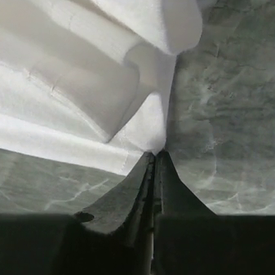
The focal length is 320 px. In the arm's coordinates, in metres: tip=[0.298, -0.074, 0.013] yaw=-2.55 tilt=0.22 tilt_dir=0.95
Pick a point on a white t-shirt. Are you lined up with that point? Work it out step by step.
White t-shirt: pixel (63, 63)
Where the gripper would land: (158, 151)
Offset right in the picture: about -0.015 m
Offset up in the picture: about 0.078 m
Picture right, in the arm's axes = (cos(yaw), sin(yaw)) = (cos(-2.55), sin(-2.55)) = (-0.830, -0.558)
Picture up, in the arm's axes = (-sin(yaw), cos(yaw)) = (0.558, -0.830)
Move = offset right * picture right + offset up * picture up = -0.015 * (-0.830, -0.558) + 0.078 * (0.558, -0.830) = (0.056, -0.056) m
Goal = tip + move = (0.298, -0.074) + (0.056, -0.056) = (0.354, -0.130) m
Length of the move = sqrt(0.056^2 + (-0.056)^2) = 0.079 m
Lined up (within 0.02 m)? 0.079 >= 0.02, so no
